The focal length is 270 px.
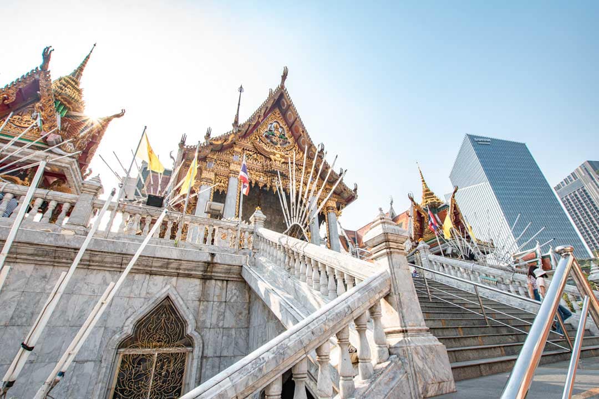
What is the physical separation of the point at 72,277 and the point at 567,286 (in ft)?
41.5

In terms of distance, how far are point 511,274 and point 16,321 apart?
12500 millimetres

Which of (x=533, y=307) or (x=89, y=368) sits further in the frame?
(x=533, y=307)

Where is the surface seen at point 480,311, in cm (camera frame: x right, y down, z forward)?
(402, 250, 601)

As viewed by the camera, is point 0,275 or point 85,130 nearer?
point 0,275

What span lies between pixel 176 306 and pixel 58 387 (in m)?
1.77

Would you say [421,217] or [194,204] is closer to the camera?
[194,204]

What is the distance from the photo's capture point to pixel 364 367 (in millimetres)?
2320

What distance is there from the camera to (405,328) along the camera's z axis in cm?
263

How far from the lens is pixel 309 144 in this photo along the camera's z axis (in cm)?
1507

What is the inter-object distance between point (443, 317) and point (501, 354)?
3.83 ft

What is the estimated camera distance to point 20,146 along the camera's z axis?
34.7 ft

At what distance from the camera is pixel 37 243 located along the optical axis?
438cm

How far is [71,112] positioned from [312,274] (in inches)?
660

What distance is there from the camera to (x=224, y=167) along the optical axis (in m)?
12.3

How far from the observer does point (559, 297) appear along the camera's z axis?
5.87 ft

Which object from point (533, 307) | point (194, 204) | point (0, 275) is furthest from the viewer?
point (194, 204)

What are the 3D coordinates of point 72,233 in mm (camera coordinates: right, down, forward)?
(-4155, 615, 4945)

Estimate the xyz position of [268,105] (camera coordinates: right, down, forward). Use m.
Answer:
(-1.69, -5.06, 14.52)

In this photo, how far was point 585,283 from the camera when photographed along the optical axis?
2.13 metres

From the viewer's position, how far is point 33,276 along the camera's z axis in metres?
4.38

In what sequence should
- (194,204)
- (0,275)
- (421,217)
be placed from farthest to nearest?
(421,217)
(194,204)
(0,275)

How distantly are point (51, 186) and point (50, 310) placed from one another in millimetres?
12628
